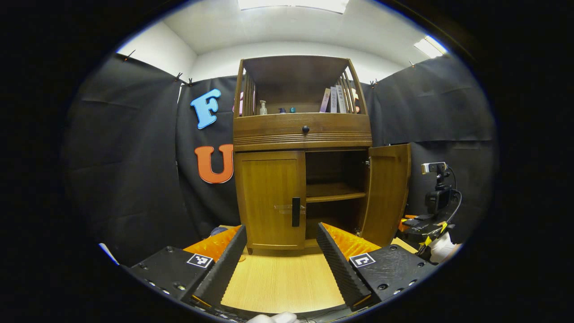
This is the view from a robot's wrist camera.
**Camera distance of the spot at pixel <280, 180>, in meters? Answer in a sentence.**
The distance from the camera to the spot at pixel <280, 180> is 0.505 meters.

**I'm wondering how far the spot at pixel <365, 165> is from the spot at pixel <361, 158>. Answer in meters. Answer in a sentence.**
The spot at pixel <361, 158> and the spot at pixel <365, 165> are 0.051 meters apart.

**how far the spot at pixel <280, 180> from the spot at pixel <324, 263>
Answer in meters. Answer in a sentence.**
Taking depth into account, the spot at pixel <280, 180> and the spot at pixel <324, 263> are 0.467 meters apart.

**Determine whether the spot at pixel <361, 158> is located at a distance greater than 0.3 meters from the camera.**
yes

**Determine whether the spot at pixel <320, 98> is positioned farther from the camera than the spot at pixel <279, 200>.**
yes

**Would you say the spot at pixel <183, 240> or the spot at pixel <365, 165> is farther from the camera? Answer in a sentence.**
For the spot at pixel <183, 240> versus the spot at pixel <365, 165>, the deeper object is the spot at pixel <183, 240>.

